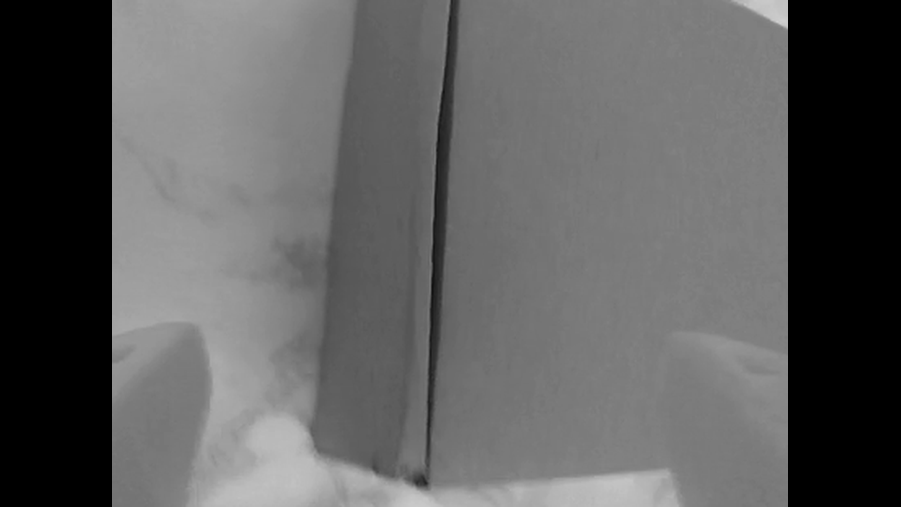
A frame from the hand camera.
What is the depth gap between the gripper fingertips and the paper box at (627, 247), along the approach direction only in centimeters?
8.3

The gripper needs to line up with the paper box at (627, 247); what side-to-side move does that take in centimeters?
right 5.6

